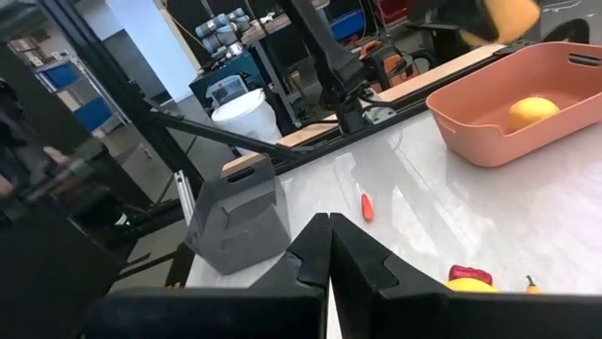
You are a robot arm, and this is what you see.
In terms of distance from the camera, by what margin does pixel (50,41) exceed pixel (106,61)? (in meters) Answer: 3.328 m.
What distance separates pixel (323,26) from the camera? (in meters) Answer: 0.547 m.
Estimate depth: pixel (405,146). (in meters) Answer: 0.540 m.
